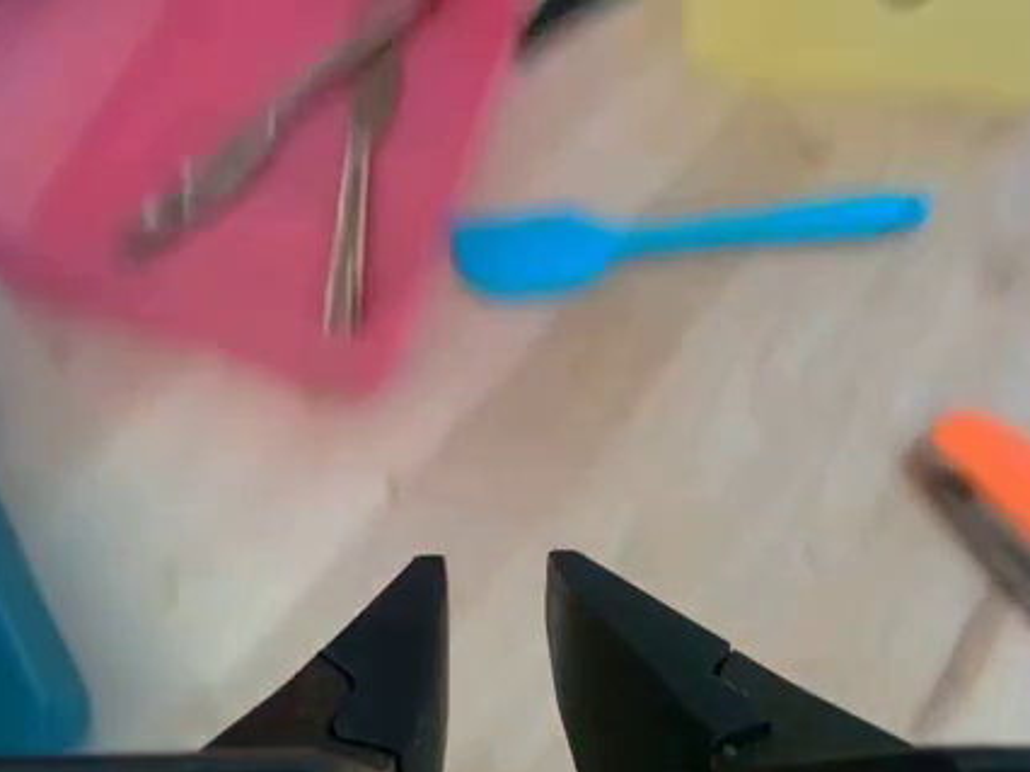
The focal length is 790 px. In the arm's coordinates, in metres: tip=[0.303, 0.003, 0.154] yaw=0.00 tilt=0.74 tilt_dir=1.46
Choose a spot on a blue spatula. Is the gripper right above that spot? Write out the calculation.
Blue spatula: at (533, 255)
Where the gripper would land: (401, 684)
Gap right in the image: about 0.052 m
Gap up in the image: about 0.168 m
Image right, in the arm's axes = (cos(yaw), sin(yaw)) = (cos(0.00), sin(0.00)) = (1.000, 0.000)
Image up, in the arm's axes = (-sin(yaw), cos(yaw)) = (0.000, 1.000)
Move = gap right * image right + gap up * image up = 0.052 * (1.000, 0.000) + 0.168 * (0.000, 1.000) = (0.052, 0.168) m
New position = tip + move = (0.303, 0.003) + (0.052, 0.168) = (0.355, 0.171) m
Length of the move = sqrt(0.052^2 + 0.168^2) = 0.176 m
Lined up (within 0.02 m)? 0.176 >= 0.02, so no
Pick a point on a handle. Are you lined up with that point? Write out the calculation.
Handle: at (849, 219)
Where the gripper would land: (401, 684)
Gap right in the image: about 0.188 m
Gap up in the image: about 0.189 m
Image right, in the arm's axes = (cos(yaw), sin(yaw)) = (cos(0.00), sin(0.00)) = (1.000, 0.000)
Image up, in the arm's axes = (-sin(yaw), cos(yaw)) = (0.000, 1.000)
Move = gap right * image right + gap up * image up = 0.188 * (1.000, 0.000) + 0.189 * (0.000, 1.000) = (0.188, 0.189) m
New position = tip + move = (0.303, 0.003) + (0.188, 0.189) = (0.491, 0.192) m
Length of the move = sqrt(0.188^2 + 0.189^2) = 0.267 m
Lined up (within 0.02 m)? 0.267 >= 0.02, so no
